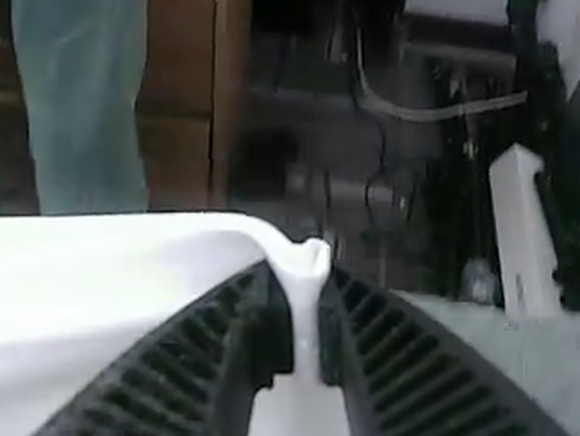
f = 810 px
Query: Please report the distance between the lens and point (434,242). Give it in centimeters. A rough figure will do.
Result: around 124 cm
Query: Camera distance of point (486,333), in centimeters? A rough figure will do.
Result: around 37 cm
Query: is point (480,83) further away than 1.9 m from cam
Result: nope
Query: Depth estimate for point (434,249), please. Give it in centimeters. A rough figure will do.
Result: around 123 cm
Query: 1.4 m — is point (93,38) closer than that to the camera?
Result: yep
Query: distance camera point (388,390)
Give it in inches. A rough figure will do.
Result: around 4 in
